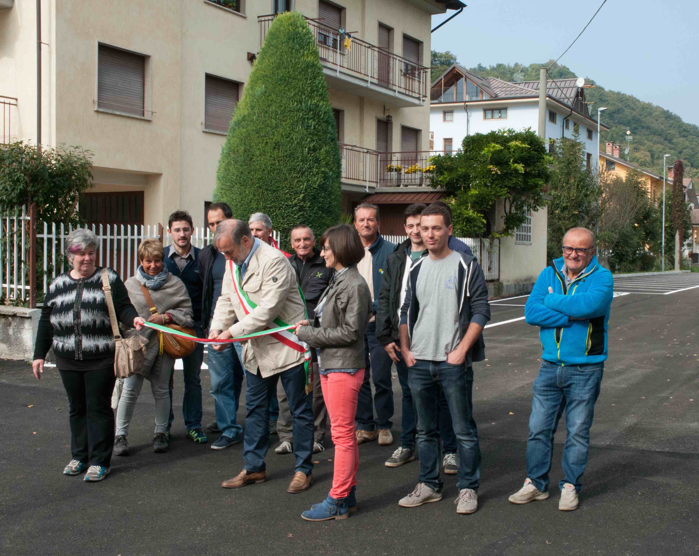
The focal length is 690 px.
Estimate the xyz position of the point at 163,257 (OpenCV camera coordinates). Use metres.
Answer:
(-1.52, -0.16, 5.61)

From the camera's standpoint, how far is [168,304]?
567 centimetres

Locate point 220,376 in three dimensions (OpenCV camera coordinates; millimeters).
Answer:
(-1088, 832, 5824)

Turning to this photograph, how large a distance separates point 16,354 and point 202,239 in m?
3.95

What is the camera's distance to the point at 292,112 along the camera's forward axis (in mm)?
15289

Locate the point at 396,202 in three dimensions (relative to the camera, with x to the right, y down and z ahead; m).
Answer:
(1.56, -2.52, 23.09)

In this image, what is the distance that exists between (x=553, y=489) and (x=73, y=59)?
13.0m

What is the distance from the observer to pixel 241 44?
1789 cm

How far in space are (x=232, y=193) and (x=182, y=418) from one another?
9.53 m

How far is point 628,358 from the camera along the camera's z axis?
10109 millimetres

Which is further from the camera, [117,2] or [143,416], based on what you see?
[117,2]

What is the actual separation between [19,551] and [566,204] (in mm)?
35211

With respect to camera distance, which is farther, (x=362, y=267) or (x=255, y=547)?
(x=362, y=267)

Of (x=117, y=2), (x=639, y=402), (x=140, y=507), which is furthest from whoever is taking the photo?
(x=117, y=2)

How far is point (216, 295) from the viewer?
589 cm

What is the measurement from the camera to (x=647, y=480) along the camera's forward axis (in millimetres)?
4859

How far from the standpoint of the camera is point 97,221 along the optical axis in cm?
1641

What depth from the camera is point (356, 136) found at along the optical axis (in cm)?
2316

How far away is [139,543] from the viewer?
3842 millimetres

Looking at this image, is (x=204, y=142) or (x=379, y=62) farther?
(x=379, y=62)

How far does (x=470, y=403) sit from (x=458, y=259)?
934 millimetres

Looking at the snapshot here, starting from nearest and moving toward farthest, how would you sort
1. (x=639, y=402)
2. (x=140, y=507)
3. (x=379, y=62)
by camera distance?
(x=140, y=507)
(x=639, y=402)
(x=379, y=62)

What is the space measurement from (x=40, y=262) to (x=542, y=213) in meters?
19.9
